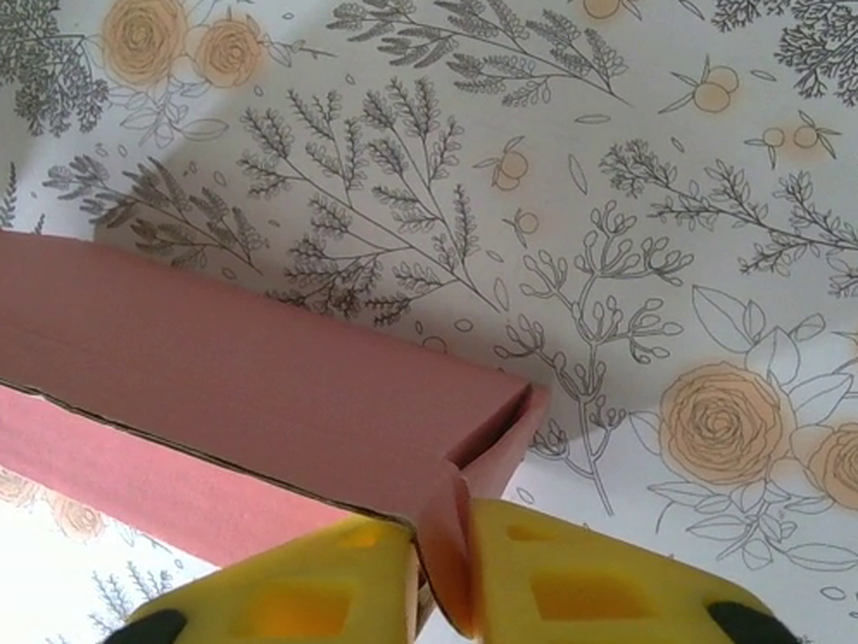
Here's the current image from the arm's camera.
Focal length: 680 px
Question: What left-right and up-down translation of the end effector aligns it with the paper box near (171, 397), leaving depth alone?
Answer: 4.6 cm left, then 0.5 cm up.

Question: Forward gap along the tool axis between gripper tips and the paper box near (171, 397)?
Answer: ~2.5 cm.

